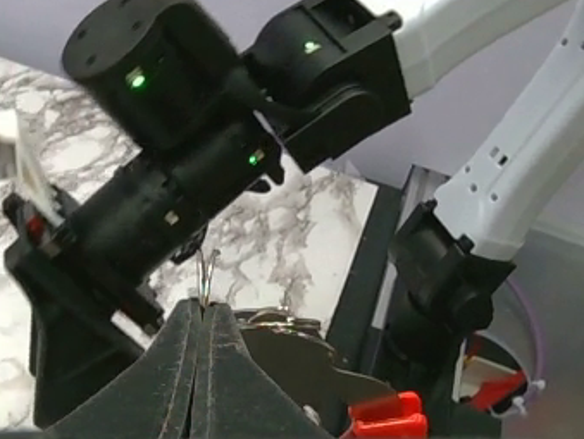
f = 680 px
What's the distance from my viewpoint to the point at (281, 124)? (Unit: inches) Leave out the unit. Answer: 13.3
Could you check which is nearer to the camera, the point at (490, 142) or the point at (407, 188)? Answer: point at (490, 142)
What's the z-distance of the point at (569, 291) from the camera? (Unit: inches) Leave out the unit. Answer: 29.3
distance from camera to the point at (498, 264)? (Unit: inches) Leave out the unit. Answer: 20.4
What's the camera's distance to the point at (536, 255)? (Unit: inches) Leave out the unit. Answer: 30.9
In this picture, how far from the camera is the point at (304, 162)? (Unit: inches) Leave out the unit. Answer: 13.7
